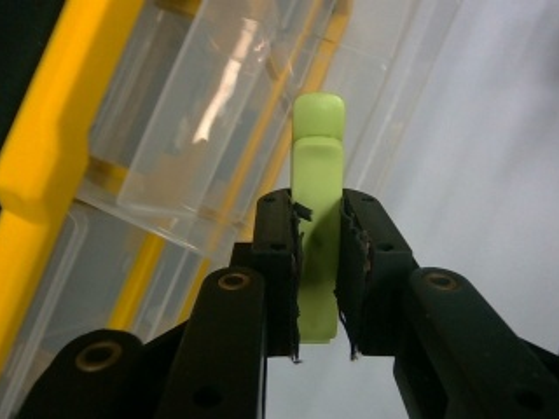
From the camera's point of view, which is nearer: the point at (51, 138) or the point at (369, 231)? the point at (369, 231)
Relative to the point at (77, 84), how far back does the point at (528, 304) sit? 25.7 centimeters
Compared with the point at (86, 44), is the point at (498, 276) closer to the camera? no
How long would a straight line from the point at (86, 44) to the point at (498, 276) be? 40.1 centimeters
distance from camera to the point at (51, 280)? 13.2 centimeters
how far between the point at (528, 304) and the point at (77, 84) 42.1 centimeters
